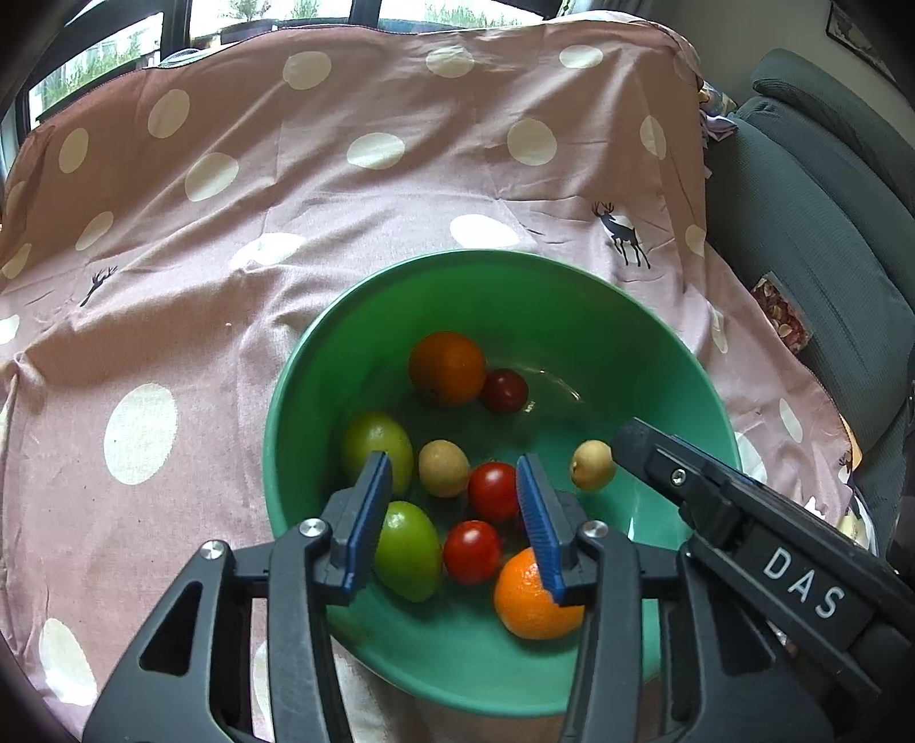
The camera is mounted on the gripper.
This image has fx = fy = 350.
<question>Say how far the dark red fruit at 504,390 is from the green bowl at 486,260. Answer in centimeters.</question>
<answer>7.2 cm</answer>
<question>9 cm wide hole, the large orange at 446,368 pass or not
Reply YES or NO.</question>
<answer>YES</answer>
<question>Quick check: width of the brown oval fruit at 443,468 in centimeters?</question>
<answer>2.5 cm</answer>
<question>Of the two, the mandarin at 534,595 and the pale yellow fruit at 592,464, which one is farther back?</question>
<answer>the pale yellow fruit</answer>
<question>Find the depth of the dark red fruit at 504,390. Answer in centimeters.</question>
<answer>19.6 cm</answer>
